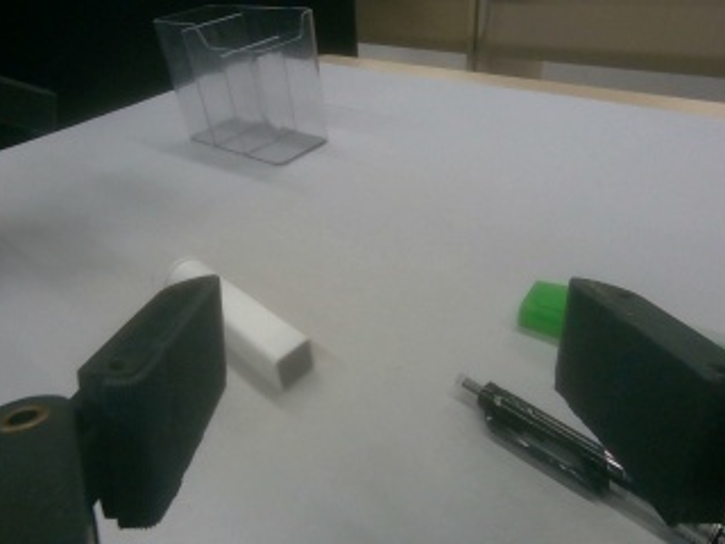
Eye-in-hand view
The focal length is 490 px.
Tell me the distance between the camera and pixel <214, 334>. Reply in plain English. About 88 millimeters from the camera.
Is pixel <655, 320> further away from the camera than pixel <39, 223>? (yes/no) No
I'm checking: pixel <164, 316> further than 32 millimeters from the camera? (yes/no) Yes
